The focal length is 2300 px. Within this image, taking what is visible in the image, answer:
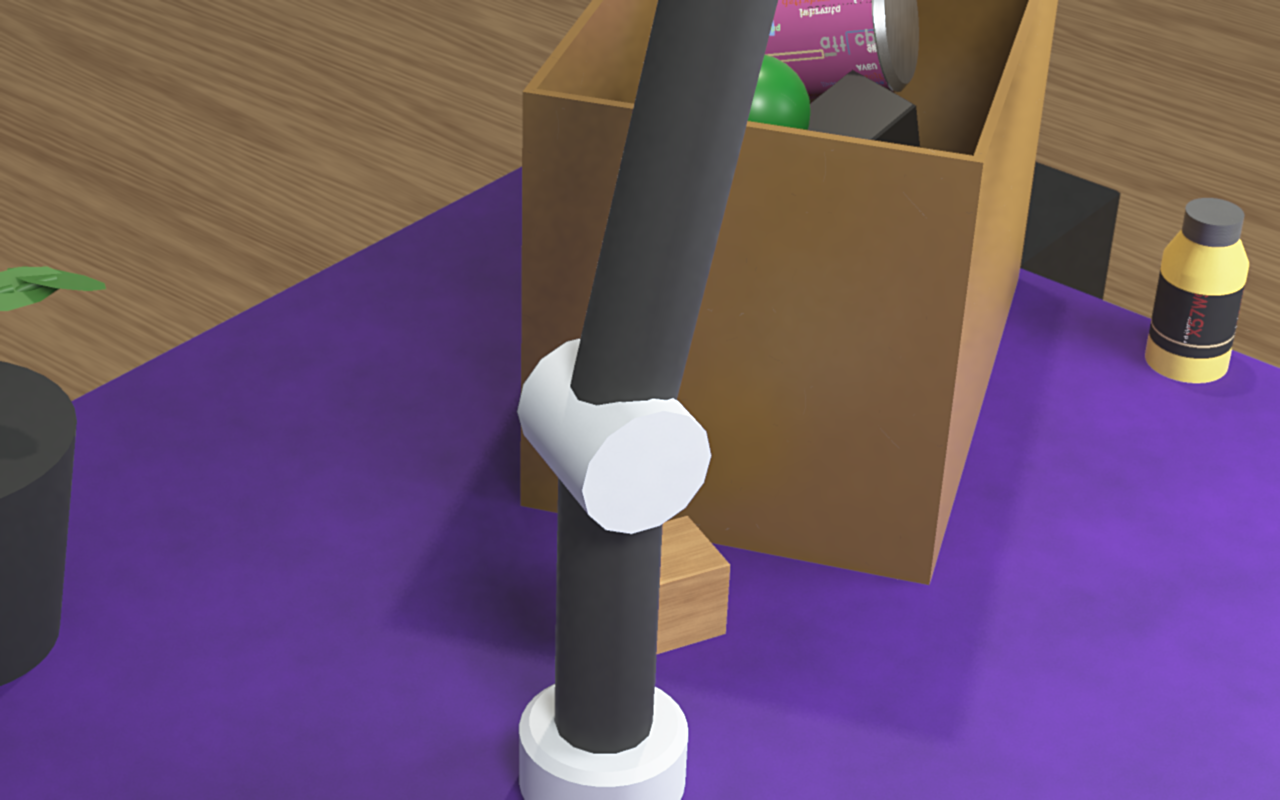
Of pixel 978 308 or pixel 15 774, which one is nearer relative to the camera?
pixel 15 774

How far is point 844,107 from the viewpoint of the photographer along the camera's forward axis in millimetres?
1133

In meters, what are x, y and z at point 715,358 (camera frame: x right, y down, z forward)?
(0.034, -0.019, 1.035)

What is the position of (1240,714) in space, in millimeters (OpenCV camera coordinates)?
(261, 137, 998)

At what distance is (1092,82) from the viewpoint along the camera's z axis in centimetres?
361.1

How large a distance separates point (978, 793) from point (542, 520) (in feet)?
0.858

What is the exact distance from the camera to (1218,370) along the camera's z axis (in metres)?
1.224

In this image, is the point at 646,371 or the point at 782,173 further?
the point at 782,173

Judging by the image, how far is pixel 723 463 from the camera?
1.064 metres

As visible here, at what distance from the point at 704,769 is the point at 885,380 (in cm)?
19.1

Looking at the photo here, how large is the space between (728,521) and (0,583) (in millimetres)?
333

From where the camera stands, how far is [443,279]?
1.289 m

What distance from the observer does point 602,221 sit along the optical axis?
101.3 cm

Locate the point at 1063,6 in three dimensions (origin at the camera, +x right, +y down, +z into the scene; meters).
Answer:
(0.712, -0.661, 3.859)

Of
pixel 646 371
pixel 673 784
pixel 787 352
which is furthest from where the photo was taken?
pixel 787 352

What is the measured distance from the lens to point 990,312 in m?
1.141

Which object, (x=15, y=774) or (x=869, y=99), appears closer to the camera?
(x=15, y=774)

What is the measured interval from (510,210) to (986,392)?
318mm

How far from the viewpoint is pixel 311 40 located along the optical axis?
11.966 ft

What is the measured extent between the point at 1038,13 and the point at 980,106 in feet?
0.524

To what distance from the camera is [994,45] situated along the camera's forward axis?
123.6 centimetres

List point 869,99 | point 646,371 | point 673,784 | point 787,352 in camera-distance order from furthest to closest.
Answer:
point 869,99 > point 787,352 > point 673,784 > point 646,371

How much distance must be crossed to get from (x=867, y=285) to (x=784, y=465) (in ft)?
0.347
